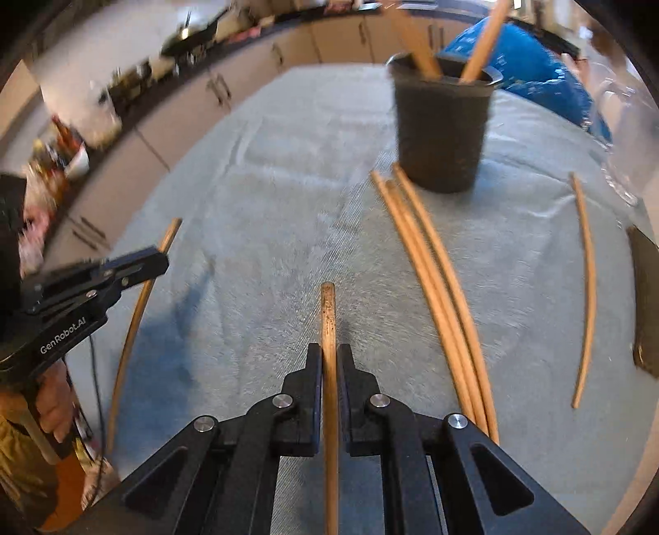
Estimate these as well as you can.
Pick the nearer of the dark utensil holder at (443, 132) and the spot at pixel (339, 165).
the dark utensil holder at (443, 132)
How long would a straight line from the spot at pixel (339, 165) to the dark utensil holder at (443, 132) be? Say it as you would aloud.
eleven centimetres
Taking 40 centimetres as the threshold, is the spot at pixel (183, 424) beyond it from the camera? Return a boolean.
false
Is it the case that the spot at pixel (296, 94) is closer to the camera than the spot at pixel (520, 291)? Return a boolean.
false
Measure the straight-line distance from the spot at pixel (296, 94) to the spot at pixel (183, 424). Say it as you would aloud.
forty-six centimetres
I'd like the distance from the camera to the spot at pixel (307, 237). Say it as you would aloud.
twenty centimetres
